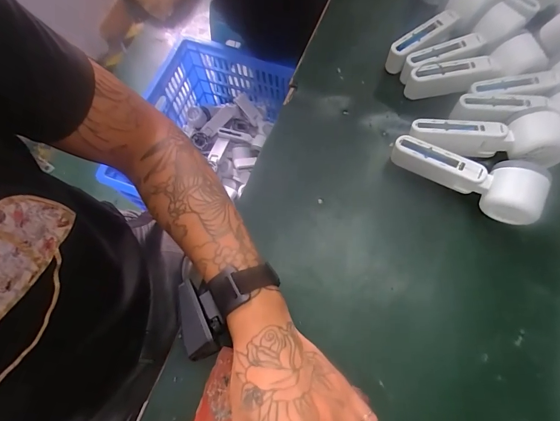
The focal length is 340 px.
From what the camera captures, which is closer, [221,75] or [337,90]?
[337,90]

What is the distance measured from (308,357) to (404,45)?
0.380m

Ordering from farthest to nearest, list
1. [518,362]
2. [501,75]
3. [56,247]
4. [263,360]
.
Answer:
[501,75], [518,362], [56,247], [263,360]

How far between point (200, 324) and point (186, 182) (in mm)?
135

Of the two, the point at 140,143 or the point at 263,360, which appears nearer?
the point at 263,360

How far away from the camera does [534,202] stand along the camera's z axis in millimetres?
342

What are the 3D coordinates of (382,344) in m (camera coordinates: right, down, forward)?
(0.108, 0.141, 0.354)

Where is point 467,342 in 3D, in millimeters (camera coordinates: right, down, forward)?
(196, 138, 349)

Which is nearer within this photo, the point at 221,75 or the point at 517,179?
the point at 517,179

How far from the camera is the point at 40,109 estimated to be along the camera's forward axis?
0.262 meters

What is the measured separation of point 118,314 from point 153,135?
0.728ft

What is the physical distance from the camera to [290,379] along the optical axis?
26.3 centimetres

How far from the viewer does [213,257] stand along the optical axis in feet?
1.024

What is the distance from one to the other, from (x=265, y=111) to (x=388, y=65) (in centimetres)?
59.4

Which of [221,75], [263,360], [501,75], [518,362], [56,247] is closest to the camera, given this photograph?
[263,360]

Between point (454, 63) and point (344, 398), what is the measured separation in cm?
39.0

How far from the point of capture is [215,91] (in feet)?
3.284

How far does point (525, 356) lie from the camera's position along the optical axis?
0.336 m

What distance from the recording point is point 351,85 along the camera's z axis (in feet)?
1.432

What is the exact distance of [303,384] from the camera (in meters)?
0.263

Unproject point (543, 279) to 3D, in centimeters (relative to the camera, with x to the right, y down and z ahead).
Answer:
(28.7, 7.5, 36.0)

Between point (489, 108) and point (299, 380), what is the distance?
362 millimetres

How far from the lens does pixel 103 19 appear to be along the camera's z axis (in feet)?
4.109
